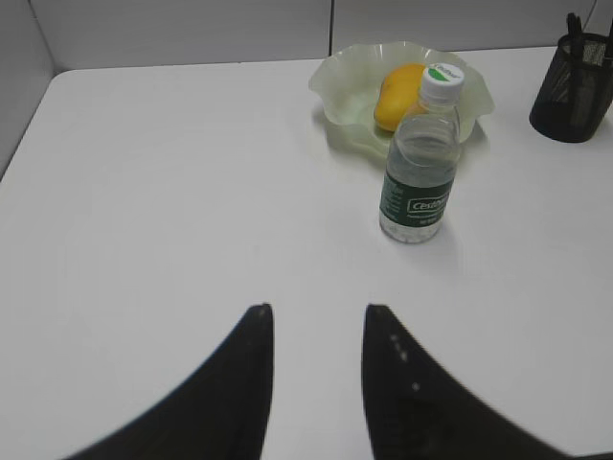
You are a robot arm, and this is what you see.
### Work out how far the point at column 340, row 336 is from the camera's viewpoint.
about 39.0 cm

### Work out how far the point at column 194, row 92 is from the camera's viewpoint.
about 64.4 cm

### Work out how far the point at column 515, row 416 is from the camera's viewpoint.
about 34.7 cm

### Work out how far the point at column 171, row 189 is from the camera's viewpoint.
about 51.2 cm

